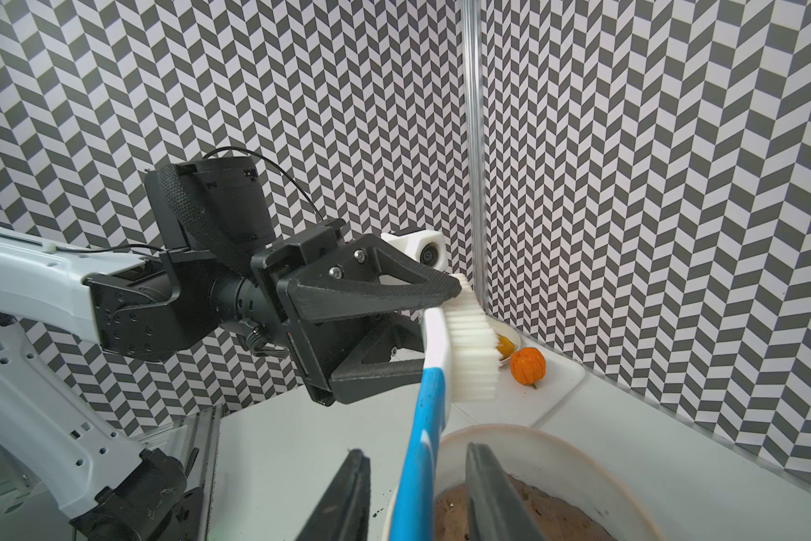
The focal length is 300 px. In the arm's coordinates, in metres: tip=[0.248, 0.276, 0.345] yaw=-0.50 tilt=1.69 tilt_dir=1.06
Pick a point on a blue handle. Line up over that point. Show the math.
Blue handle: at (424, 450)
Going straight down, the gripper lands at: (414, 456)
Error right in the picture ≈ 0.003 m
Error up in the picture ≈ -0.008 m
Picture right, in the arm's axes = (cos(yaw), sin(yaw)) = (cos(-0.50), sin(-0.50)) = (0.878, -0.479)
Picture up, in the arm's axes = (-sin(yaw), cos(yaw)) = (0.479, 0.878)
Move = error right × picture right + error up × picture up = 0.003 × (0.878, -0.479) + (-0.008) × (0.479, 0.878) = (-0.001, -0.008) m
New position = tip + move = (0.248, 0.276) + (-0.001, -0.008) = (0.247, 0.268) m
Distance to move = √((-0.001)² + (-0.008)²) = 0.008 m
Already lined up (within 0.02 m)? 0.008 < 0.02, so yes
